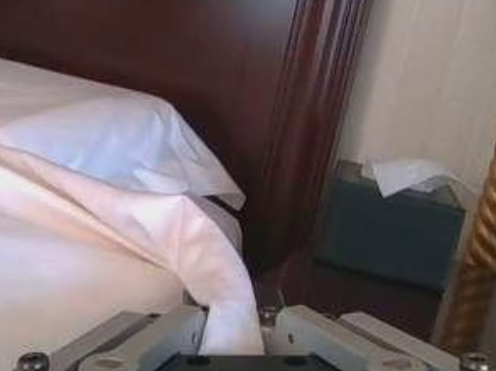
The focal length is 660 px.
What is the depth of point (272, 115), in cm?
88.8
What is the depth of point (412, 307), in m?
0.556
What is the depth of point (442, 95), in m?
0.829
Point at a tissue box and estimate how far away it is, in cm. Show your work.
Pixel: (400, 238)
Endpoints: (325, 209), (456, 243)
Size in pixels = sqrt((456 - 325)^2 + (243 - 209)^2) = 135 px
Real size ≈ 11.6 cm
Depth = focal length * real size / size in pixels = 660 * 11.6 / 135 = 56.7 cm
